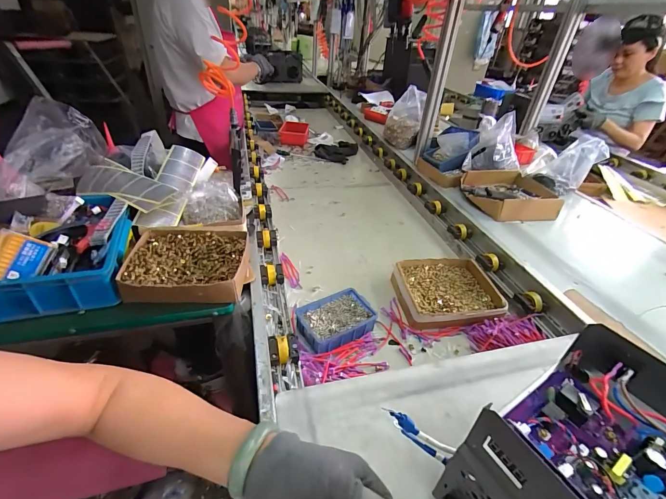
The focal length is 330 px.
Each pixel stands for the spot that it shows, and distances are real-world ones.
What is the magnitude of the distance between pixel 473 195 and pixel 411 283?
41.1cm

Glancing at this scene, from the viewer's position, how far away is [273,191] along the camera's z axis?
3.989ft

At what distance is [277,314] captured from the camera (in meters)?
0.684

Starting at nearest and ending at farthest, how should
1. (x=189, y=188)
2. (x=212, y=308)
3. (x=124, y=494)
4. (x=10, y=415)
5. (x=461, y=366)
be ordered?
1. (x=10, y=415)
2. (x=461, y=366)
3. (x=212, y=308)
4. (x=189, y=188)
5. (x=124, y=494)

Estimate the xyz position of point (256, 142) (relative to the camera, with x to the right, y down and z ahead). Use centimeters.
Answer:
(-35.0, -49.4, 150.8)

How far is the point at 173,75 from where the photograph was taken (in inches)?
53.80

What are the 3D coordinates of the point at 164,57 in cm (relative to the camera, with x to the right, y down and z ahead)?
(-69.0, -78.9, 134.6)

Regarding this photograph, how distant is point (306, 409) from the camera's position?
0.482 m

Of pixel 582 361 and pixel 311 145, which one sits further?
pixel 311 145

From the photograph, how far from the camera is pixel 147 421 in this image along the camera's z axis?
0.341m

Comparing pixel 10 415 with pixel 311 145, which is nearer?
pixel 10 415

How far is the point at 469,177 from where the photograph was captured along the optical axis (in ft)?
3.612

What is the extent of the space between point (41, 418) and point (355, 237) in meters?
0.827

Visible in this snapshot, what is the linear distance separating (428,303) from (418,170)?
66.8 cm

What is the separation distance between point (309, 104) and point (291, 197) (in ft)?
5.330

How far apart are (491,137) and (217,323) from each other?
1039mm

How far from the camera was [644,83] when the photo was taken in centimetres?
157.5

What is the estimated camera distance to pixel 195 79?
4.262 ft

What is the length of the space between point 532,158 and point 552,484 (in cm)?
122.1

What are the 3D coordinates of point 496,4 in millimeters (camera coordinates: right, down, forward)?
(689, -1035, 1359)

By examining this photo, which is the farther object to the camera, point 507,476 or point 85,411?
point 85,411

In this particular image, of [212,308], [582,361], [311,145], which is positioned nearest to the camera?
[582,361]

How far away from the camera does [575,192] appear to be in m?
1.114
